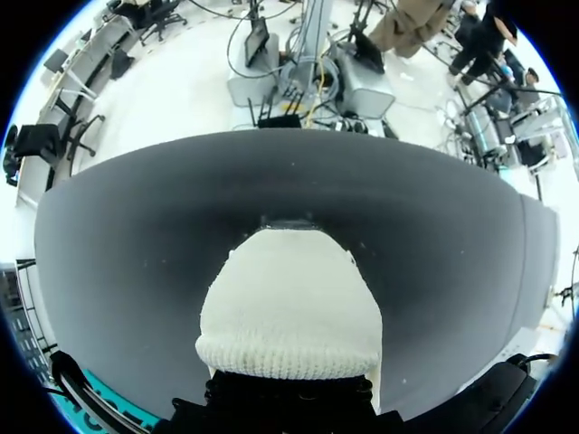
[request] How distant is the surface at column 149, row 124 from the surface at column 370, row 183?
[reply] About 1.456 meters, straight-line.
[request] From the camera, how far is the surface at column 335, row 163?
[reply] It's about 0.151 meters away.
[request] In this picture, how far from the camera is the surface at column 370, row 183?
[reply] I'd estimate 0.150 meters.
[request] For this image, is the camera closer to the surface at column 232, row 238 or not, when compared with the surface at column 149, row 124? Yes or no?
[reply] Yes
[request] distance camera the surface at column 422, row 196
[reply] 0.151 meters from the camera.
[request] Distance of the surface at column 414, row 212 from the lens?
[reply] It's 0.150 meters away.
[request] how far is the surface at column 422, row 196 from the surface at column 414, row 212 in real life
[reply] I get 0.019 meters.
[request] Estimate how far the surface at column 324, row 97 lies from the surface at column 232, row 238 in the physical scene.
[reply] ~0.909 meters
